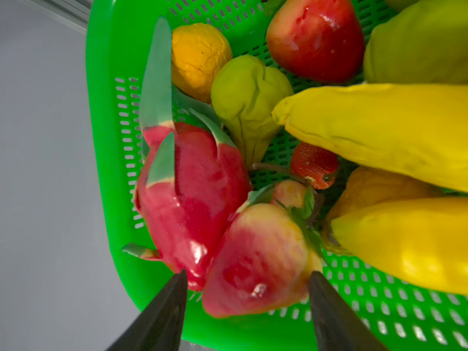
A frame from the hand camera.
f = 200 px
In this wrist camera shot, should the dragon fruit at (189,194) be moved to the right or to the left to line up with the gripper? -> right
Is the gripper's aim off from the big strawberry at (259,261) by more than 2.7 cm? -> no
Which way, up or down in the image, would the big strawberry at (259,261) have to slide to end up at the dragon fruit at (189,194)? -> up
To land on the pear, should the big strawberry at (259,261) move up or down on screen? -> up
